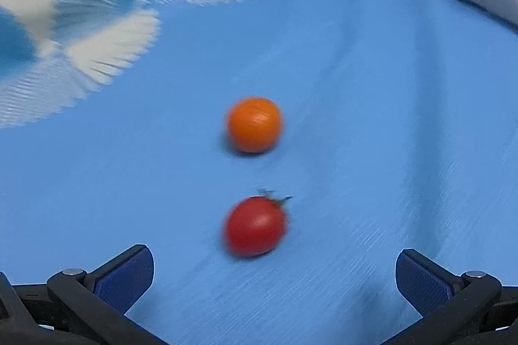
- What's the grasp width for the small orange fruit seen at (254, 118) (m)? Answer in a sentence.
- In reality, the small orange fruit seen at (254, 118) is 0.035 m wide.
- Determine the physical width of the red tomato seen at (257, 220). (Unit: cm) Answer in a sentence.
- The true width of the red tomato seen at (257, 220) is 3.1 cm.
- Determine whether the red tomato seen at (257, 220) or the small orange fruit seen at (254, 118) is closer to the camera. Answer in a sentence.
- Between the red tomato seen at (257, 220) and the small orange fruit seen at (254, 118), the one more in the foreground is the red tomato.
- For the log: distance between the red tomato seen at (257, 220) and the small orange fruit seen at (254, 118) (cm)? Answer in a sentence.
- The Euclidean distance from the red tomato seen at (257, 220) to the small orange fruit seen at (254, 118) measures 7.7 cm.
